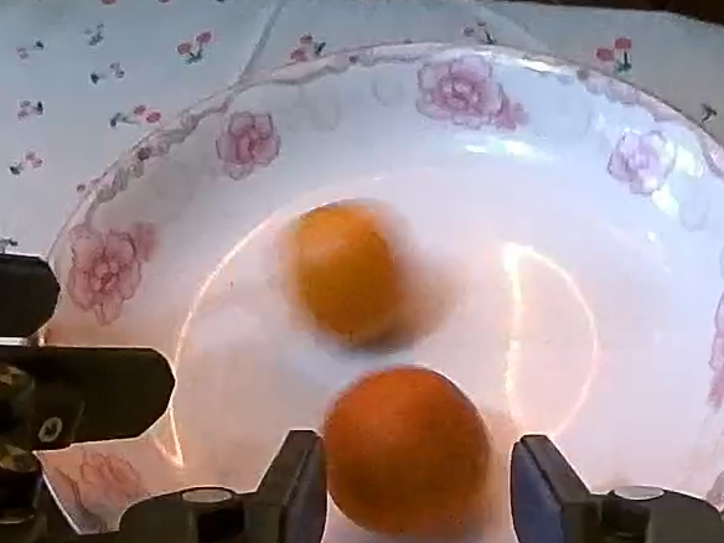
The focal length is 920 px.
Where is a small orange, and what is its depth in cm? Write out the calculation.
Pixel: (348, 279)
Edges: (323, 206), (368, 344)
Apparent span = sqrt((368 - 323)**2 + (344 - 206)**2) = 145 px
True span ~ 3.6 cm
Distance = focal length * true span / apparent span = 920 * 3.6 / 145 = 22.8 cm
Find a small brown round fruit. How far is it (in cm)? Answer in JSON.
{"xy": [403, 435], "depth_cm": 15.0}
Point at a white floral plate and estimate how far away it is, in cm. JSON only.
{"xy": [610, 296], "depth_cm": 23.5}
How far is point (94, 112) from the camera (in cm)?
32.5
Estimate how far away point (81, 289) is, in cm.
22.6
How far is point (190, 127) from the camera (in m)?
0.260
